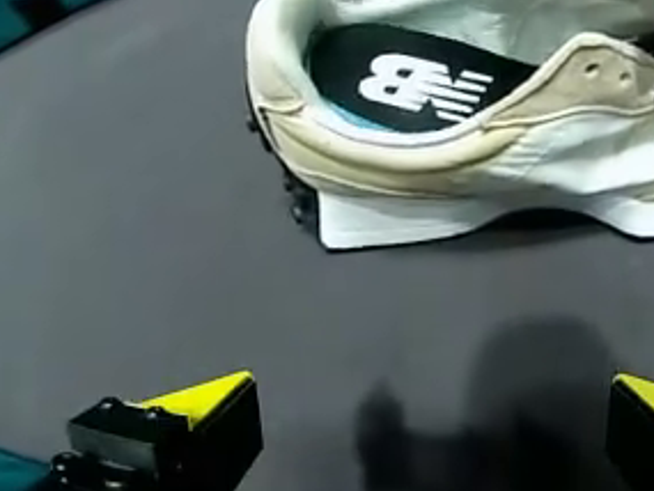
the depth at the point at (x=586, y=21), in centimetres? Roughly 17.1 cm.
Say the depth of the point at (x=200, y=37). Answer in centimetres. Roughly 32.6 cm.
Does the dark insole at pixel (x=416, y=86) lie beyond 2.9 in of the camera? Yep.
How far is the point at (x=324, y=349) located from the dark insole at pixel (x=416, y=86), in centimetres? Roughly 12.6 cm.
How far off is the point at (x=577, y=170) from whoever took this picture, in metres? Roughly 0.159 m.
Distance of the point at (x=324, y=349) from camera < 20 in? Yep.
